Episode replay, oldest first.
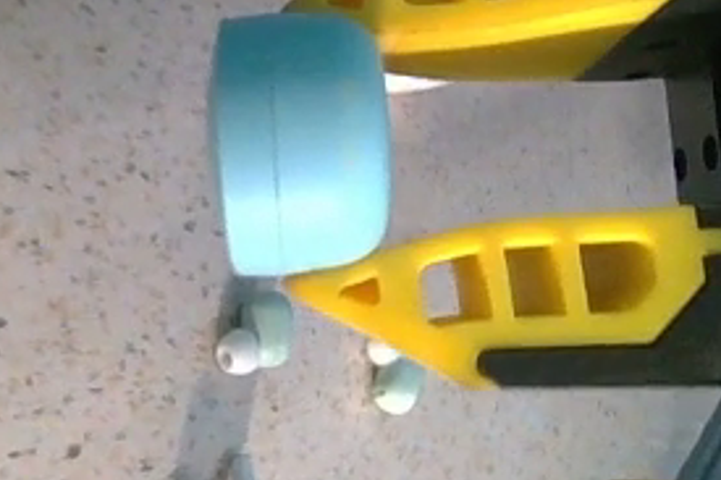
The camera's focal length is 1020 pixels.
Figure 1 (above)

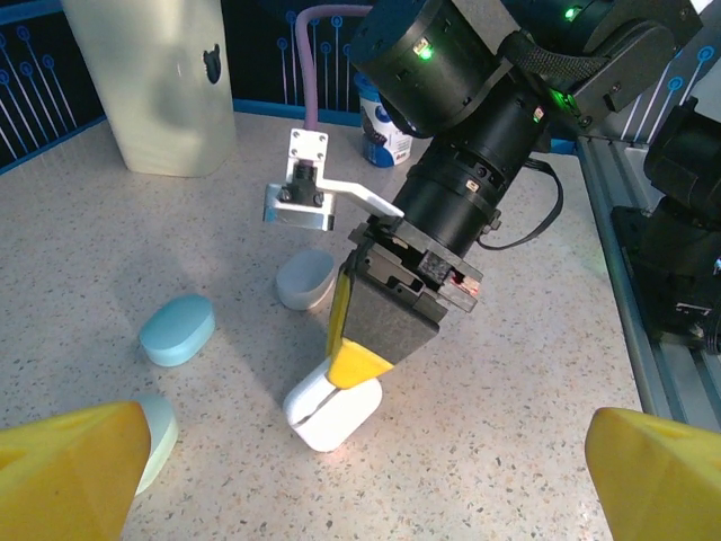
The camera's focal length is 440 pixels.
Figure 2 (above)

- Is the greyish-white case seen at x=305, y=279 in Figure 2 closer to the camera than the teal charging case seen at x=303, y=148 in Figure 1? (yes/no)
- No.
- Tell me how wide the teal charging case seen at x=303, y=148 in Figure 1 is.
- Approximately 1.0 inches.
